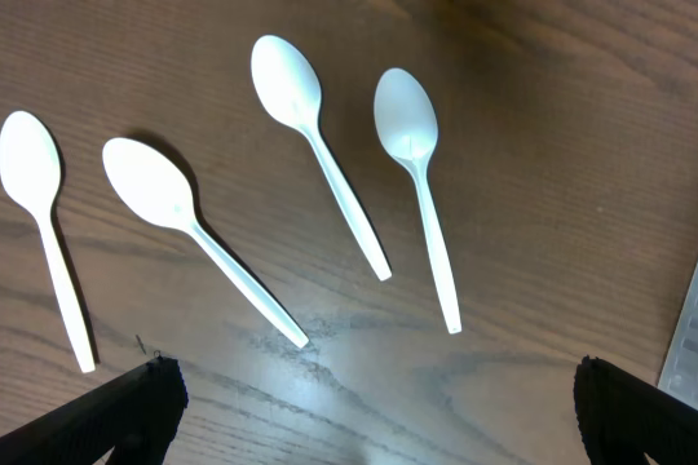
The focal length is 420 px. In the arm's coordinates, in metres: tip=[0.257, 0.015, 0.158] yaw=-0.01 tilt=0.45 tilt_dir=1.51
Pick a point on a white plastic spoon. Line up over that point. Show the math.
White plastic spoon: at (151, 185)
Going straight down, the gripper lands at: (366, 285)
Offset right in the image ≈ -0.132 m
Offset up in the image ≈ 0.061 m
Image right, in the arm's axes = (cos(yaw), sin(yaw)) = (cos(-0.01), sin(-0.01)) = (1.000, -0.010)
Image up, in the arm's axes = (-sin(yaw), cos(yaw)) = (0.010, 1.000)
Move = offset right × image right + offset up × image up = -0.132 × (1.000, -0.010) + 0.061 × (0.010, 1.000) = (-0.131, 0.062) m
New position = tip + move = (0.257, 0.015) + (-0.131, 0.062) = (0.126, 0.077) m
Distance to move = √((-0.131)² + 0.062²) = 0.145 m
Lined up to begin with (within 0.02 m)? 0.145 ≥ 0.02, so no
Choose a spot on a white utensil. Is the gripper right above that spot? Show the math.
White utensil: at (286, 82)
Going straight down, the gripper lands at: (366, 285)
Offset right in the image ≈ -0.049 m
Offset up in the image ≈ 0.125 m
Image right, in the arm's axes = (cos(yaw), sin(yaw)) = (cos(-0.01), sin(-0.01)) = (1.000, -0.010)
Image up, in the arm's axes = (-sin(yaw), cos(yaw)) = (0.010, 1.000)
Move = offset right × image right + offset up × image up = -0.049 × (1.000, -0.010) + 0.125 × (0.010, 1.000) = (-0.048, 0.125) m
New position = tip + move = (0.257, 0.015) + (-0.048, 0.125) = (0.209, 0.140) m
Distance to move = √((-0.048)² + 0.125²) = 0.134 m
Lined up (within 0.02 m)? 0.134 ≥ 0.02, so no
